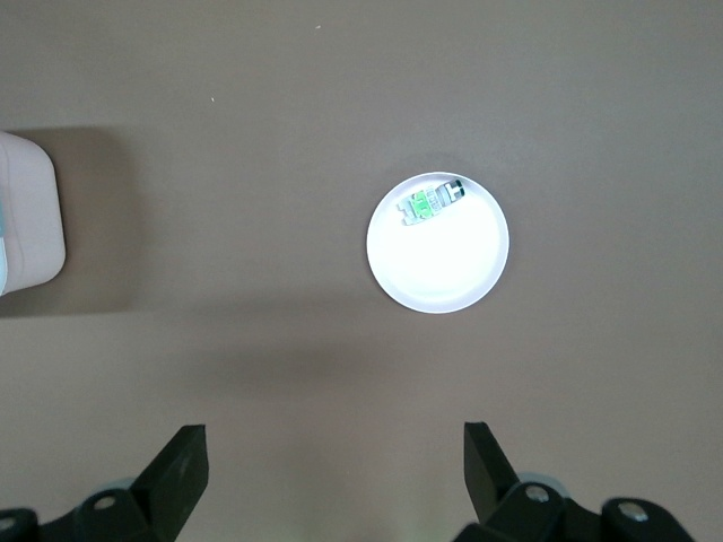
Operator: Along the approach direction, how far must the gripper still advance to reach the white plate seen at (441, 264)? [millimetres] No need to be exact. Return JSON.
Robot: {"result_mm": 428}
Operator: How far must the arm move sideways so the gripper is aligned with the white plate seen at (441, 264)? [millimetres] No need to be exact. Return JSON. Use signs: + is right.
Robot: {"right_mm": 118}
Operator: vertical gripper-frame offset to the white plate seen at (441, 264)? [millimetres] No need to be exact. Return JSON. Use signs: + is up.
Robot: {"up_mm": 21}
